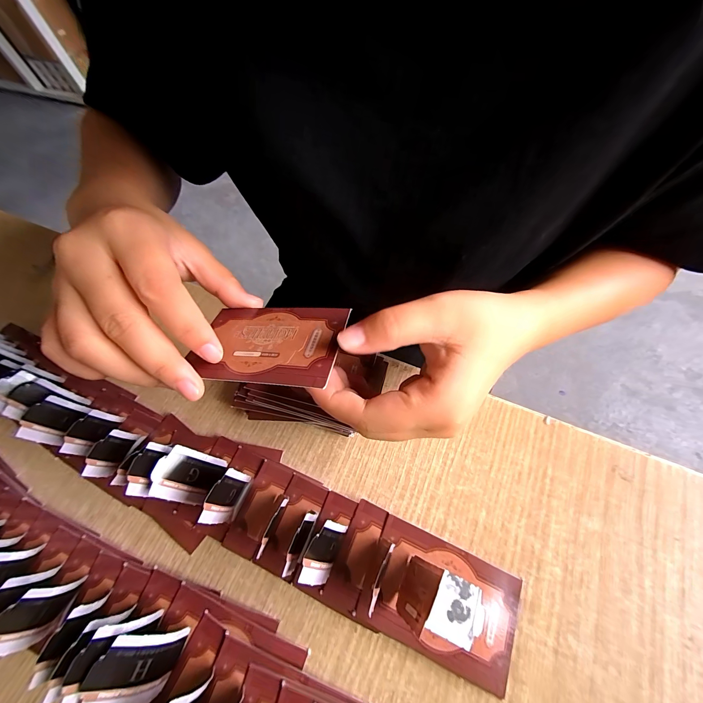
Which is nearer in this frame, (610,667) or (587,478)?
(610,667)

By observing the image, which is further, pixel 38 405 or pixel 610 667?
pixel 38 405

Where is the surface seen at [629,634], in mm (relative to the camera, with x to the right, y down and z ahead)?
(150, 152, 161)

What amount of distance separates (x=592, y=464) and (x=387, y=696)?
0.18 metres

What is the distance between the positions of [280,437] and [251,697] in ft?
0.44

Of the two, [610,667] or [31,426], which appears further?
[31,426]

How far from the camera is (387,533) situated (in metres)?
0.18

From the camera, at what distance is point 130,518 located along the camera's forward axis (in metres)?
0.21

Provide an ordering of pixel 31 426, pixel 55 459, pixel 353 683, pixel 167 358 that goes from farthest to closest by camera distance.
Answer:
pixel 55 459, pixel 31 426, pixel 353 683, pixel 167 358

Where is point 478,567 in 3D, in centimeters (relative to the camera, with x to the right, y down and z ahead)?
(7.4, 12.6, 17.5)

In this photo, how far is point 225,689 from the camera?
15.6 centimetres

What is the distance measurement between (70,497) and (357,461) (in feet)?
0.68

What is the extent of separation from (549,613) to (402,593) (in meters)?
0.08

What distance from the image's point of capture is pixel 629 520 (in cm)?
18.4

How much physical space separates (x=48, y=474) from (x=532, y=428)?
359 mm

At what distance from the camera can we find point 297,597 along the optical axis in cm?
17.9

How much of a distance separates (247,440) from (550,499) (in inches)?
8.27

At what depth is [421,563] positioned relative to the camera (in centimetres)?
16.8

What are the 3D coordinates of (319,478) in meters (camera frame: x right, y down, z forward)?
(-0.022, 0.089, 0.210)

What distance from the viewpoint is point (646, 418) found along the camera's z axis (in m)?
0.95

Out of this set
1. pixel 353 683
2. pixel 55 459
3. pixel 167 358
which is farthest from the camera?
pixel 55 459

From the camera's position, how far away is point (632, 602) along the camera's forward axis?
0.17 metres

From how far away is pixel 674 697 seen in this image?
0.15 meters
